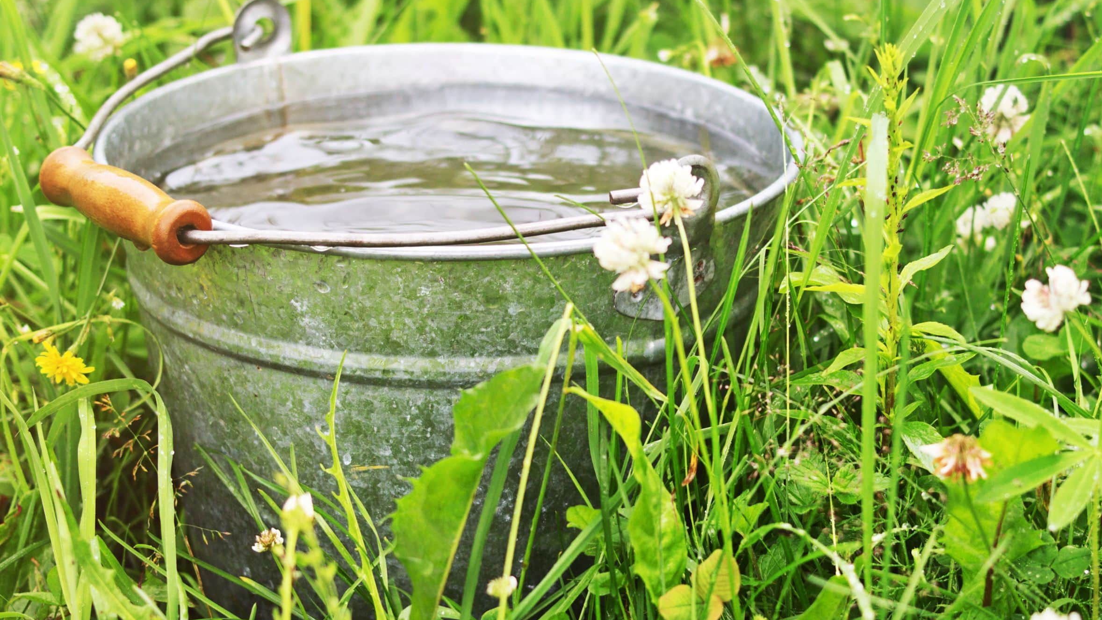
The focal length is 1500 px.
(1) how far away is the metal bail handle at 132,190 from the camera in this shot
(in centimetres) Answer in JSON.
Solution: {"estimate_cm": 58.6}
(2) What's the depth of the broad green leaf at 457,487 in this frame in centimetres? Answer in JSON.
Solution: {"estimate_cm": 52.7}
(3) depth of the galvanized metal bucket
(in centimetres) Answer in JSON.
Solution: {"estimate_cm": 58.3}
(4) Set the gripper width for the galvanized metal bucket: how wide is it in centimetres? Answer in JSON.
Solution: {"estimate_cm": 27.3}
